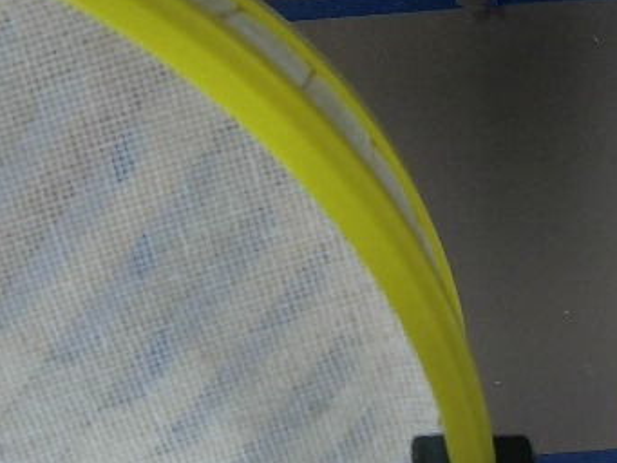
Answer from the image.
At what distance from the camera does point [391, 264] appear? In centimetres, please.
Its depth is about 12.6 centimetres.

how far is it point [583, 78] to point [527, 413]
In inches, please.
About 6.8 inches, straight-line.

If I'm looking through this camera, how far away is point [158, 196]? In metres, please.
0.163 metres, roughly.

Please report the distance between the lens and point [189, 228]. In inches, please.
That's 6.5 inches.

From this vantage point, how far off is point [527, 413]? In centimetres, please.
That's 42.0 centimetres.

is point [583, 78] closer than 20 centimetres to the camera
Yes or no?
no

